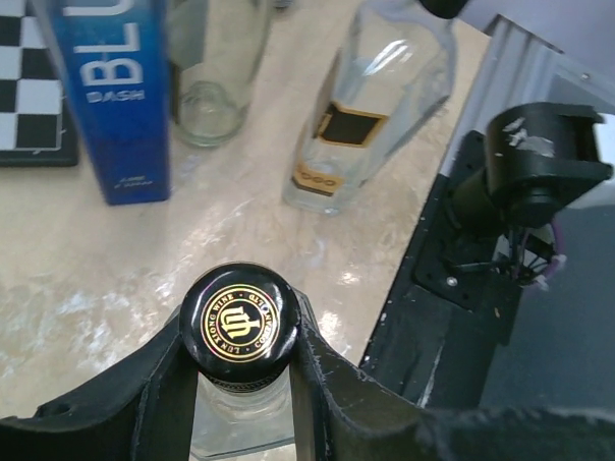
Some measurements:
Q1. Determine whether the cap near (240, 307) is narrower than 6 centimeters.
A1. yep

Q2. Find the distance between the cap near (240, 307) and the camera. I need it in centimeters.
A2. 11.2 centimeters

